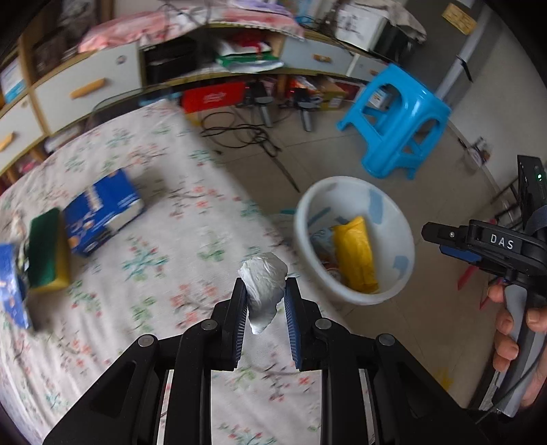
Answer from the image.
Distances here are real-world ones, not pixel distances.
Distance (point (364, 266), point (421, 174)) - 114.8 cm
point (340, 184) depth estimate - 31.6 cm
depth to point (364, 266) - 31.3 cm
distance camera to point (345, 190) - 32.6 cm
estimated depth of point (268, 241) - 22.1 cm
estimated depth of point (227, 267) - 20.0 cm
